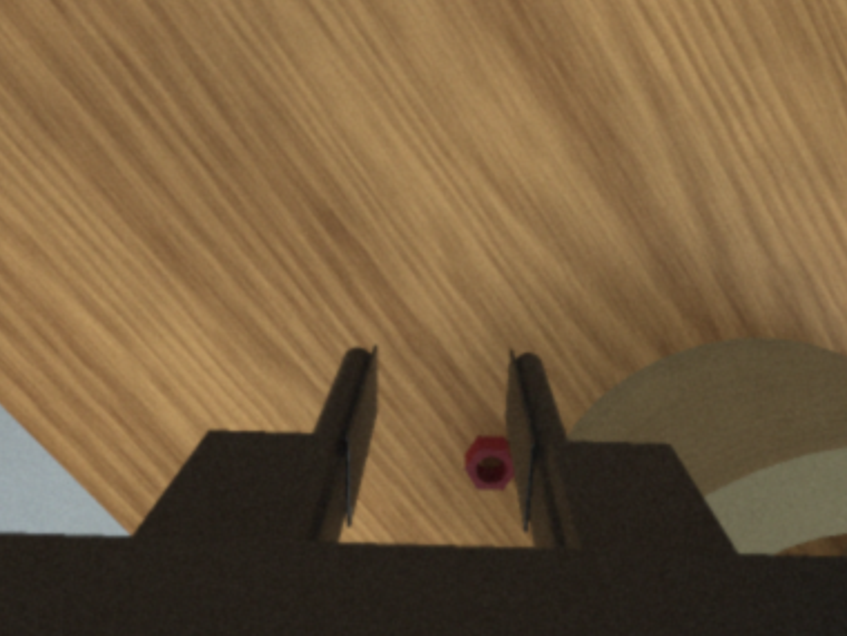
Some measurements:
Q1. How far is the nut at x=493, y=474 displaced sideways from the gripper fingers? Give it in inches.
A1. Right 0.5 inches

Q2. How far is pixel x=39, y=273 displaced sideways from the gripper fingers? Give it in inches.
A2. Left 4.2 inches

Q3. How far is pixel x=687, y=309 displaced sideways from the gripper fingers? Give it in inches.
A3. Right 2.6 inches

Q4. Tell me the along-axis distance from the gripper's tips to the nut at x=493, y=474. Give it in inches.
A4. 1.4 inches

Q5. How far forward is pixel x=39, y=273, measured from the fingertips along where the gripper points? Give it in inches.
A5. 1.6 inches

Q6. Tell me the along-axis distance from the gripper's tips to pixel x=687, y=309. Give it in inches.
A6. 1.6 inches

